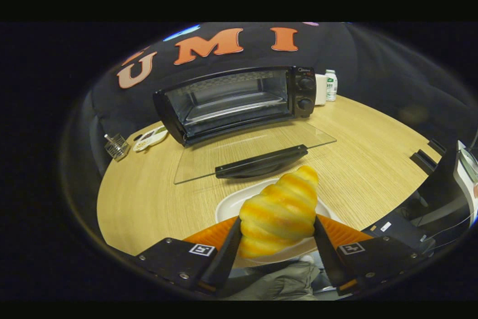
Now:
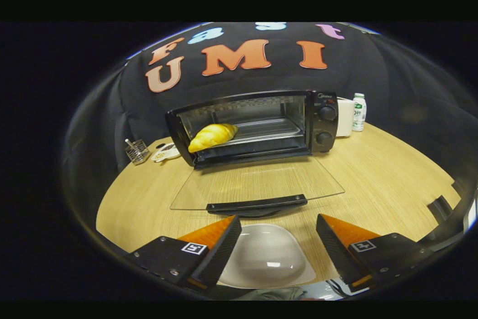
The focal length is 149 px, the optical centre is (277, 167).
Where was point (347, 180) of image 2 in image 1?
[332, 138]
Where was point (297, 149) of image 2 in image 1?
[281, 115]
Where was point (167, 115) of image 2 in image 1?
[155, 95]
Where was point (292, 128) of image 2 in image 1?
[274, 98]
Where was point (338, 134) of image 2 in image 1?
[316, 102]
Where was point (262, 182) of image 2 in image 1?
[257, 146]
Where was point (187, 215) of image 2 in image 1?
[191, 190]
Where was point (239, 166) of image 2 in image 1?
[229, 137]
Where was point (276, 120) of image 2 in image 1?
[256, 94]
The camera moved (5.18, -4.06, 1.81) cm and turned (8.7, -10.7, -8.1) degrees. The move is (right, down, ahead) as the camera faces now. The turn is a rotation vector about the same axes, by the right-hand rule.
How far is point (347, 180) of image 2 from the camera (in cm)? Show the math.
Match in image 1: (332, 138)
Lens distortion: too large to triangulate
Depth by eye ≈ 29.8 cm
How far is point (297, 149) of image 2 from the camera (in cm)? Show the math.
Match in image 1: (281, 115)
Lens distortion: too large to triangulate
Depth by eye ≈ 36.0 cm
